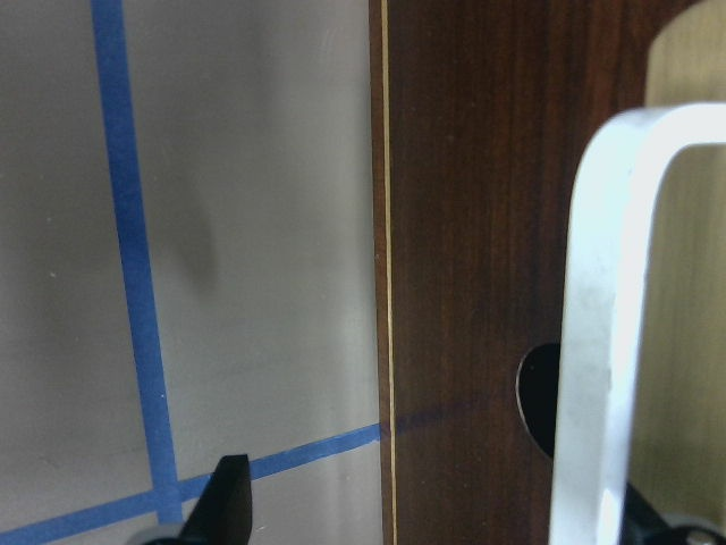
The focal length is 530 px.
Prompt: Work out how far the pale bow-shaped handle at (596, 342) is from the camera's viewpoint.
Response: Approx. 101 millimetres.

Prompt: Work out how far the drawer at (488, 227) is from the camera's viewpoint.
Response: Approx. 175 millimetres.

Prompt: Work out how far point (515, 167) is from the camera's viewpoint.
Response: Approx. 160 millimetres.

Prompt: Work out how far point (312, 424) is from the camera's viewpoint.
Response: Approx. 252 millimetres.

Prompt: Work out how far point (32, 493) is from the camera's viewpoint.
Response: Approx. 198 millimetres.

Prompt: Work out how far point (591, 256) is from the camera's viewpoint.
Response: Approx. 98 millimetres.

